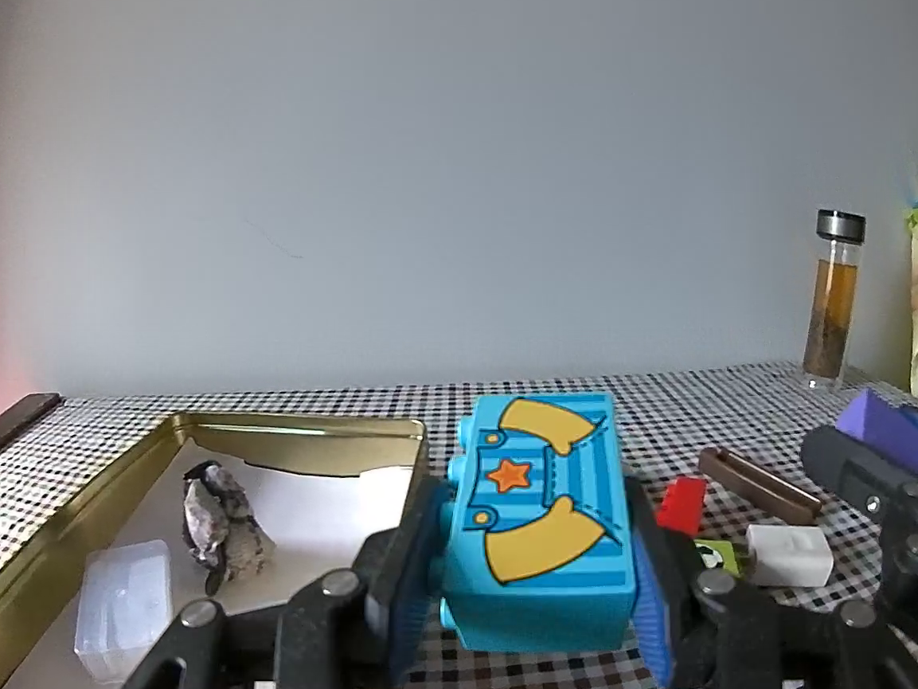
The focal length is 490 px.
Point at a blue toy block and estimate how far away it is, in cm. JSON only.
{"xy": [542, 523], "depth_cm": 9.9}
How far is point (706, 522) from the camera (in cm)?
28.4
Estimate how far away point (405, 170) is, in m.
0.441
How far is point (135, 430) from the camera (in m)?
0.353
